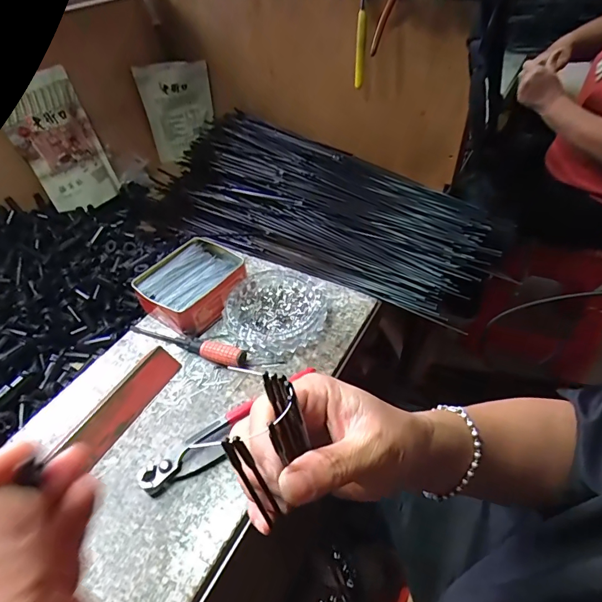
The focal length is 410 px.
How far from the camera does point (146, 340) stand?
0.516 m

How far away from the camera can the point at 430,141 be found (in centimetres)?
84.2

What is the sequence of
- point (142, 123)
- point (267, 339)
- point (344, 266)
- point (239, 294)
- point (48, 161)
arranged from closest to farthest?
point (267, 339) → point (239, 294) → point (344, 266) → point (48, 161) → point (142, 123)

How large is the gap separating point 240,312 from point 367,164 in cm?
38.5

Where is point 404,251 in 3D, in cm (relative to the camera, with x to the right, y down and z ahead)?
(15.0, -7.2, 59.1)

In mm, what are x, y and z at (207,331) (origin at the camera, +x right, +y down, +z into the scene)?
(-118, 39, 516)

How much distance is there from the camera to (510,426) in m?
0.305

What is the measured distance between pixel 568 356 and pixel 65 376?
151.0 centimetres

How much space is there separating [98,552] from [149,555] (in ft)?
0.149

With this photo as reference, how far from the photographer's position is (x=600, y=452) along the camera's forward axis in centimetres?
28.1

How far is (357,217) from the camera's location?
25.10 inches

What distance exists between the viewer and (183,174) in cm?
79.4

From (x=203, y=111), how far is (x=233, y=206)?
1.098ft

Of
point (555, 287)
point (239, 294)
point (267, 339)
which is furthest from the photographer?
point (555, 287)

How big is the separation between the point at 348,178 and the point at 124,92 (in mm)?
477

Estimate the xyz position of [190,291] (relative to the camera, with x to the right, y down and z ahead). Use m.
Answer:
(-0.140, -0.012, 0.518)

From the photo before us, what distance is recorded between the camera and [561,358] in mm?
1419

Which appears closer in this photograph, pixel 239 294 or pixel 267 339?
pixel 267 339

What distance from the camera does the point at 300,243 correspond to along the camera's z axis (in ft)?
2.084

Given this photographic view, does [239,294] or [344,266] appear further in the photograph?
[344,266]

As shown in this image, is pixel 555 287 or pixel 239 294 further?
pixel 555 287

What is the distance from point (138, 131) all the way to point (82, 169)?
0.189 meters

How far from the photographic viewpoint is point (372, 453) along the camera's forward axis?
0.201 m
